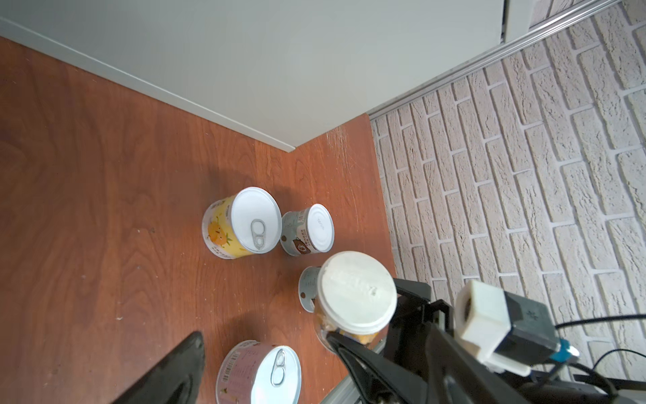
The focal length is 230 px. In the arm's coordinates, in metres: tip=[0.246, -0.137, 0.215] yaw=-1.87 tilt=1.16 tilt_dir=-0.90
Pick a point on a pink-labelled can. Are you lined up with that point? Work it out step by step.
Pink-labelled can: pixel (259, 375)
Where the gripper would land if lowered vertically: (138, 327)
Error right in the image ≈ 0.097 m
Error up in the image ≈ -0.044 m
Image right, in the arm's axes = (cos(yaw), sin(yaw)) = (cos(-1.87), sin(-1.87)) = (-0.295, -0.956)
Image up, in the arm's axes = (-sin(yaw), cos(yaw)) = (0.956, -0.295)
Move = error right · image right + error up · image up = 0.097 · (-0.295, -0.956) + (-0.044) · (0.956, -0.295) = (-0.071, -0.080) m
Target = tip + move = (0.246, -0.137) + (-0.071, -0.080) = (0.175, -0.217) m
Distance to move = √((-0.071)² + (-0.080)²) = 0.107 m
Lined up (within 0.02 m)? 0.107 ≥ 0.02, so no
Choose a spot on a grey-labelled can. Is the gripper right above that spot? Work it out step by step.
Grey-labelled can: pixel (308, 226)
Where the gripper would land if lowered vertically: (138, 327)
Error right in the image ≈ 0.167 m
Error up in the image ≈ 0.122 m
Image right, in the arm's axes = (cos(yaw), sin(yaw)) = (cos(-1.87), sin(-1.87)) = (-0.295, -0.956)
Image up, in the arm's axes = (-sin(yaw), cos(yaw)) = (0.956, -0.295)
Move = error right · image right + error up · image up = 0.167 · (-0.295, -0.956) + 0.122 · (0.956, -0.295) = (0.067, -0.196) m
Target = tip + move = (0.246, -0.137) + (0.067, -0.196) = (0.313, -0.333) m
Distance to move = √(0.067² + (-0.196)²) = 0.207 m
Lined up (within 0.02 m)? 0.207 ≥ 0.02, so no
